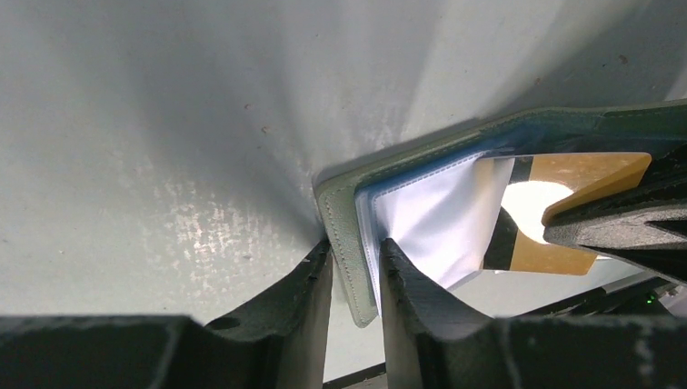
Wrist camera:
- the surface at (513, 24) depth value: 10.4 cm.
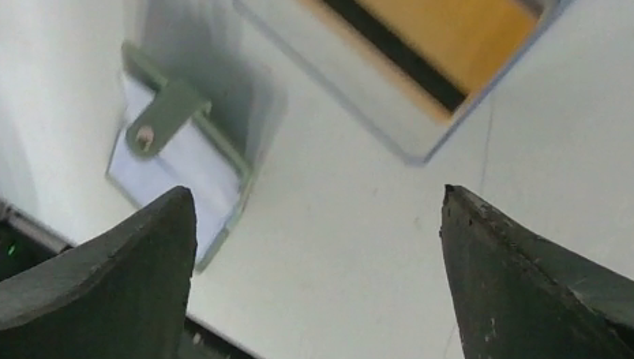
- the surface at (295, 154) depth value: 32.4 cm.
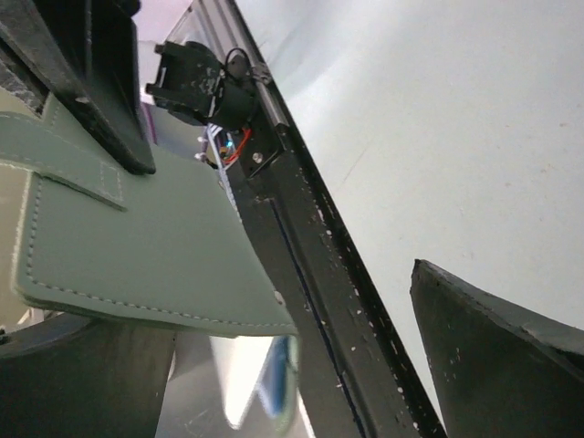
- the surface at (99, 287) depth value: 9.7 cm.
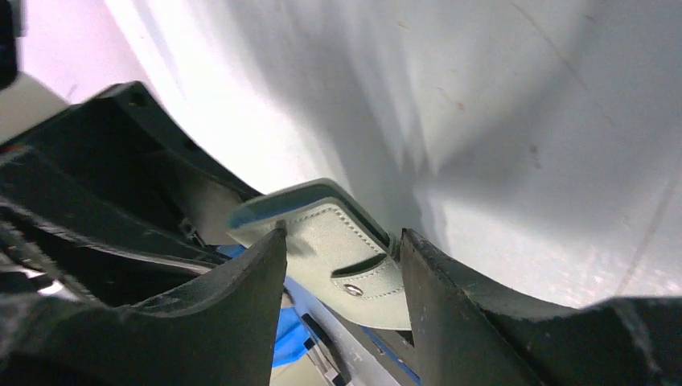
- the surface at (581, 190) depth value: 9.2 cm.
